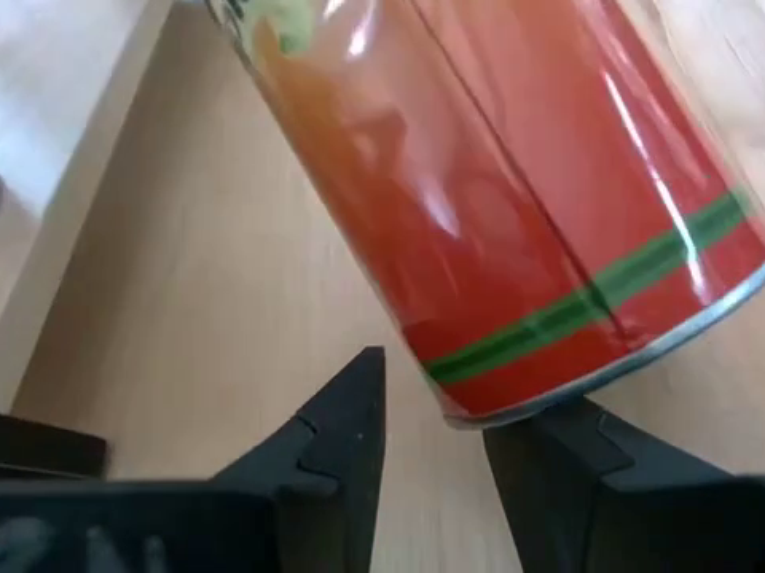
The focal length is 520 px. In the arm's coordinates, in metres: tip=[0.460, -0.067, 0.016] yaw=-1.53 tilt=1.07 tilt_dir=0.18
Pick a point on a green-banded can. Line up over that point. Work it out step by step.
Green-banded can: pixel (552, 190)
Spot straight below the gripper: (442, 370)
Gap right in the image ≈ 0.022 m
Gap up in the image ≈ -0.002 m
Image right, in the arm's axes = (cos(yaw), sin(yaw)) = (cos(-1.53), sin(-1.53)) = (0.041, -0.999)
Image up, in the arm's axes = (-sin(yaw), cos(yaw)) = (0.999, 0.041)
Move = gap right · image right + gap up · image up = 0.022 · (0.041, -0.999) + (-0.002) · (0.999, 0.041) = (-0.001, -0.022) m
Target = tip + move = (0.460, -0.067) + (-0.001, -0.022) = (0.459, -0.089) m
Distance to move = √((-0.001)² + (-0.022)²) = 0.022 m
Lined up to begin with (within 0.02 m)? 0.022 ≥ 0.02, so no
